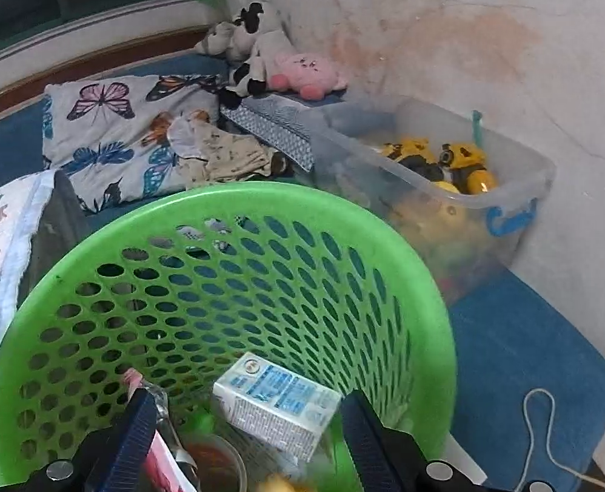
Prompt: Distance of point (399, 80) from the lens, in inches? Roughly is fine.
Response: 33 in or so.

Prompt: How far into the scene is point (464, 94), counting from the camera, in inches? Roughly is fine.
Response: 27 in or so.

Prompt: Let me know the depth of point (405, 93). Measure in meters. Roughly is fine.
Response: It's about 0.84 m away.

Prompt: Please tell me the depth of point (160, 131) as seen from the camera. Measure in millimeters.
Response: About 1048 mm.

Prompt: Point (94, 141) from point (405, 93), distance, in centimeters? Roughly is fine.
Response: It's about 89 cm.

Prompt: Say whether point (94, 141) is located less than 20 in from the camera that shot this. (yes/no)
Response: No

